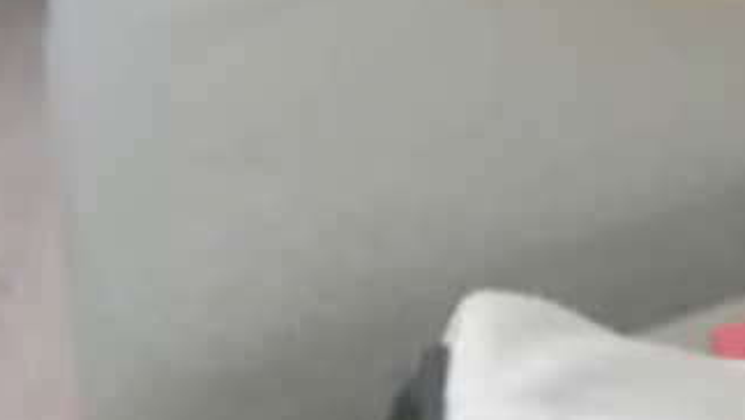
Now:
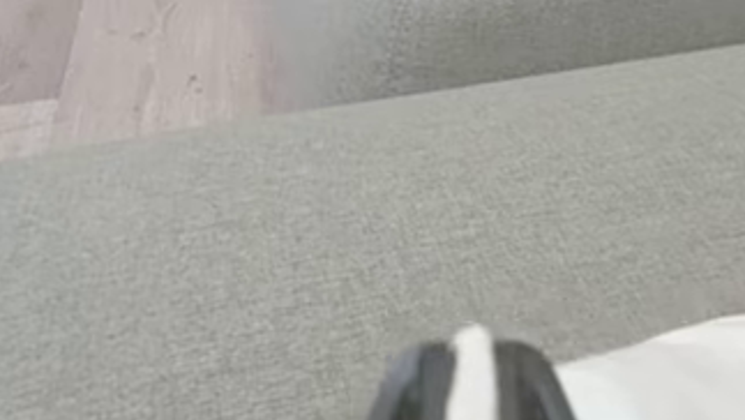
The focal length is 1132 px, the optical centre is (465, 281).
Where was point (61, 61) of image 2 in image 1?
out of view
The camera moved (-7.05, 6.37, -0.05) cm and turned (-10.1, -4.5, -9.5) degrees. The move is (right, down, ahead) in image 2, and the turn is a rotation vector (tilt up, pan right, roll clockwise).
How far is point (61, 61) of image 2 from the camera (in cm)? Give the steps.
In image 1: out of view, so can't triangulate
Depth by eye: about 127.3 cm
